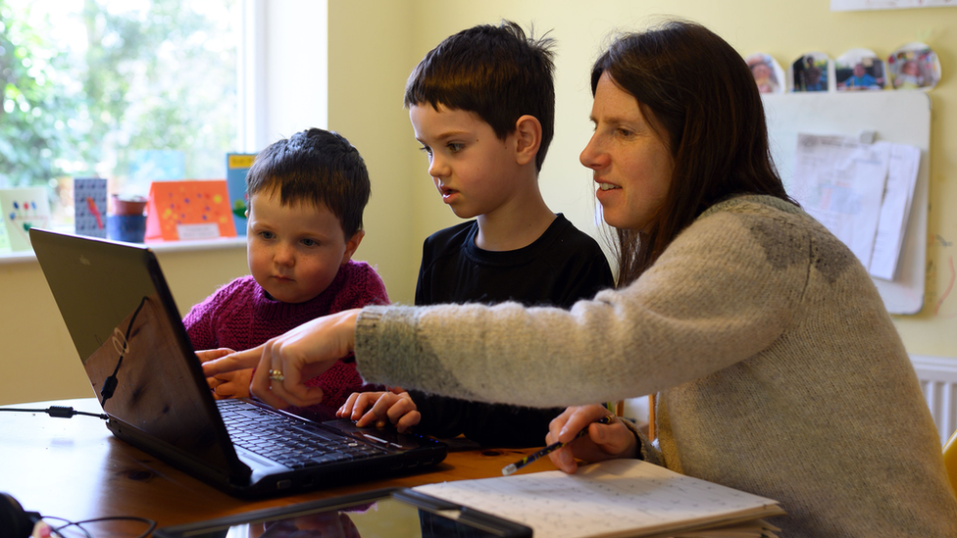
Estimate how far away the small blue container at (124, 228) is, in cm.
213.9
